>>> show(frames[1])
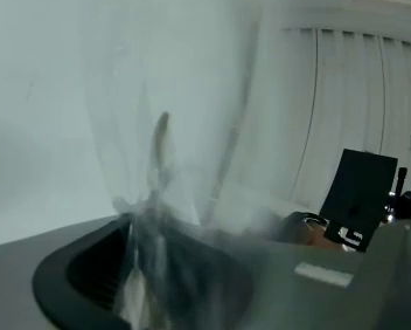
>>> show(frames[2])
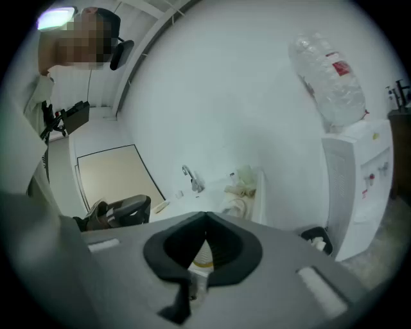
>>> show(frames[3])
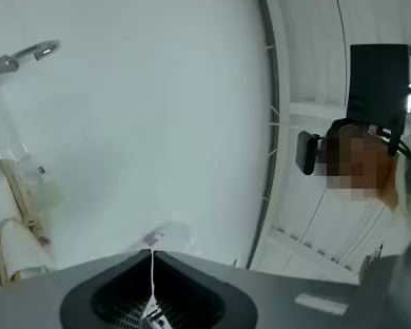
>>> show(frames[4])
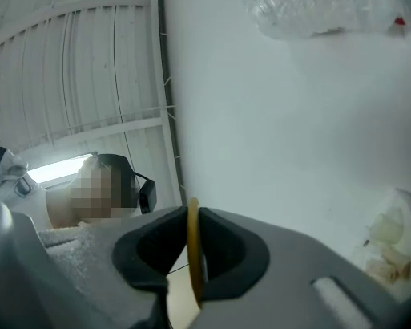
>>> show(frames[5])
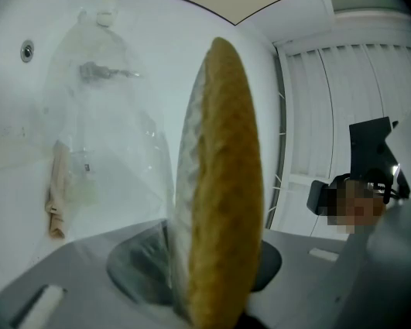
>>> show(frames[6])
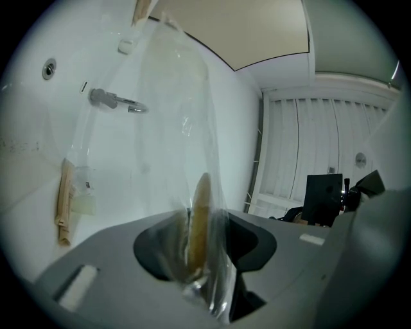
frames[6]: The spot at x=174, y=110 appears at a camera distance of 0.524 meters.
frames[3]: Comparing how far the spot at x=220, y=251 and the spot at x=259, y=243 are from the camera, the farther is the spot at x=259, y=243.
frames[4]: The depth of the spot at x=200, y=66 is 0.747 meters.
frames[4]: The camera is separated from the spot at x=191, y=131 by 1.201 meters.
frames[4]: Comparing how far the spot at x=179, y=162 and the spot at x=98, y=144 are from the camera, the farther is the spot at x=179, y=162.
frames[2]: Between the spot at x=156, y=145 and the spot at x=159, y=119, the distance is 0.298 meters.
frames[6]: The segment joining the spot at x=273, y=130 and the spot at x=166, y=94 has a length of 1.821 meters.
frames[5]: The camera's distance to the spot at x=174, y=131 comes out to 0.540 meters.
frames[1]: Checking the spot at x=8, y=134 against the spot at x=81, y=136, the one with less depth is the spot at x=8, y=134.
